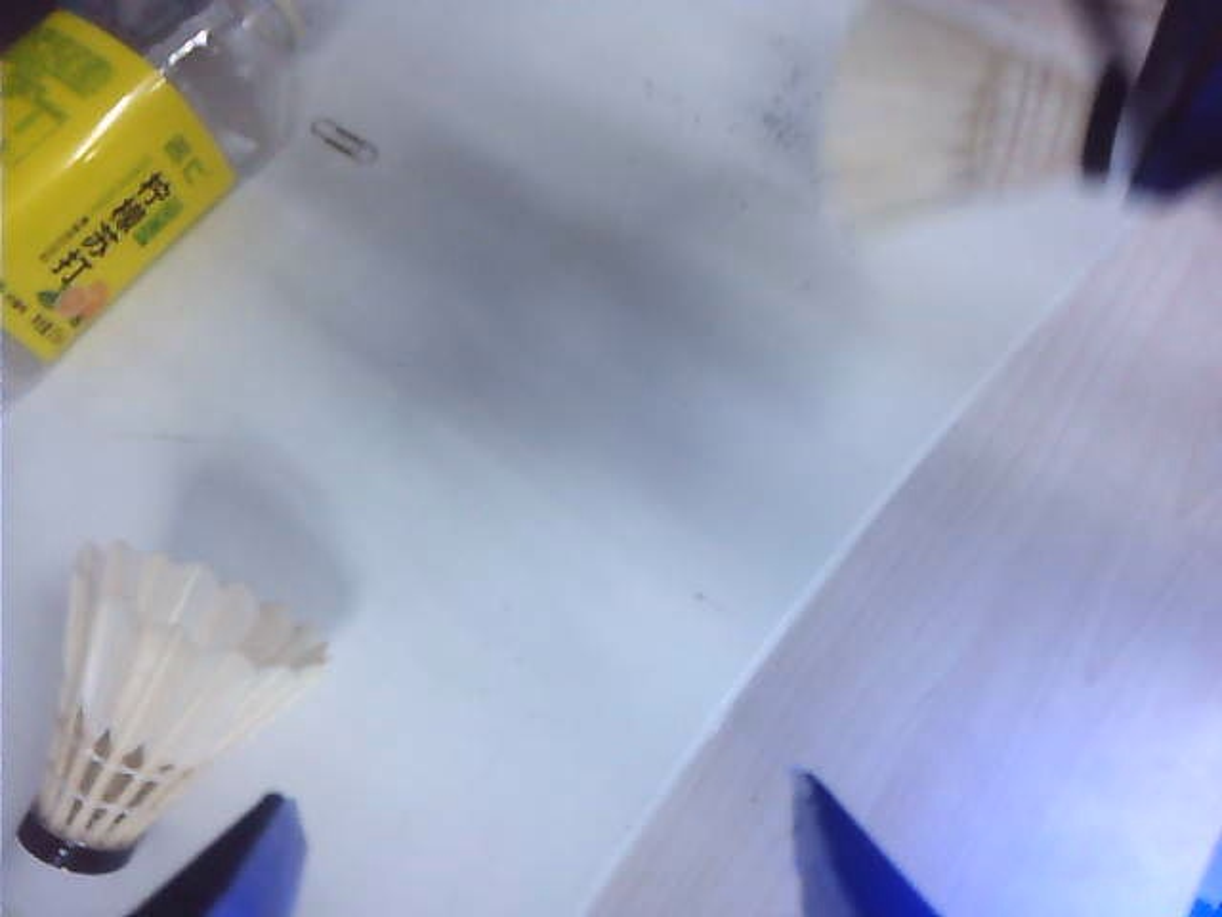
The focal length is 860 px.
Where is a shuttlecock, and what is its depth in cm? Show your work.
Position in the image: (944, 115)
Endpoints: (832, 101), (1082, 156)
Size in pixels = √((1082 − 832)² + (156 − 101)²) = 256 px
Real size ≈ 6.4 cm
Distance = focal length × real size / size in pixels = 860 × 6.4 / 256 = 21.5 cm
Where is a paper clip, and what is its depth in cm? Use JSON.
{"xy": [325, 128], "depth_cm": 31.4}
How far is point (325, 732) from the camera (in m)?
0.237
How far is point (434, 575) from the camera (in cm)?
25.3
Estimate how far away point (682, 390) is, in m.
0.276
